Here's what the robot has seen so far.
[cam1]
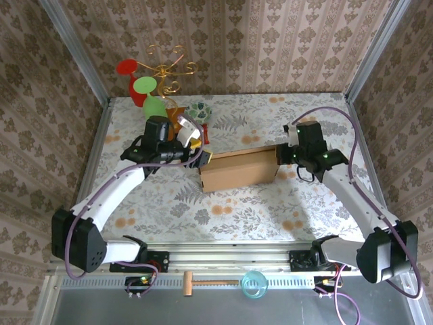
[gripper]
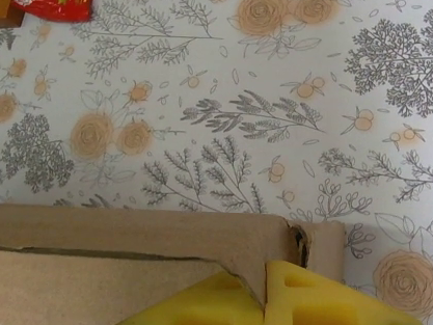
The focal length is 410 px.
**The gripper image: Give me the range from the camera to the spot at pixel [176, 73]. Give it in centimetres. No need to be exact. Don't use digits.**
thirty-three centimetres

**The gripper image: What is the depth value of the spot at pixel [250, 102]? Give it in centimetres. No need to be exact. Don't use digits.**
thirty centimetres

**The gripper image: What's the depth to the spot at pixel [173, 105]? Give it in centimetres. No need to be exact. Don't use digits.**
thirty-two centimetres

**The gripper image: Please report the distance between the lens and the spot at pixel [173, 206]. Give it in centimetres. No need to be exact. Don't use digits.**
thirty-one centimetres

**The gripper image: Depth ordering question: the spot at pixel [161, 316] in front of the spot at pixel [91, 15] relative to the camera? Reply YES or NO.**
YES

